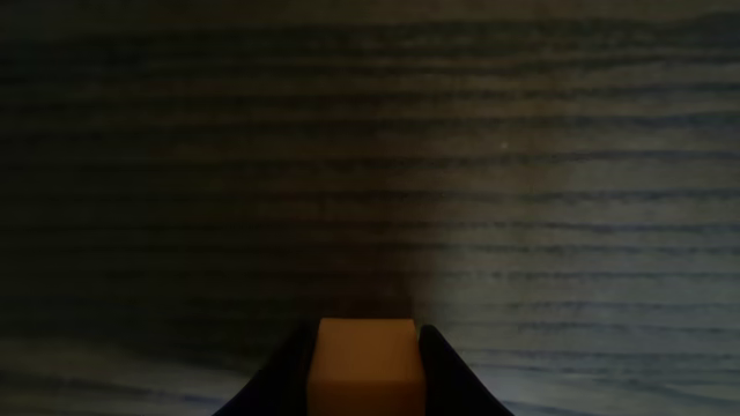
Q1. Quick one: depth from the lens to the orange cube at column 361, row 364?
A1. about 8.2 centimetres

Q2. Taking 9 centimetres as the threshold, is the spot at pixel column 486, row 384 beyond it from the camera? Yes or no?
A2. yes

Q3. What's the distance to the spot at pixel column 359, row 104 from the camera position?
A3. about 9.4 centimetres

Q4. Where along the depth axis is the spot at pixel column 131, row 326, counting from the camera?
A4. about 10.4 centimetres

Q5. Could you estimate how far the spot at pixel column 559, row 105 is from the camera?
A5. about 9.6 centimetres

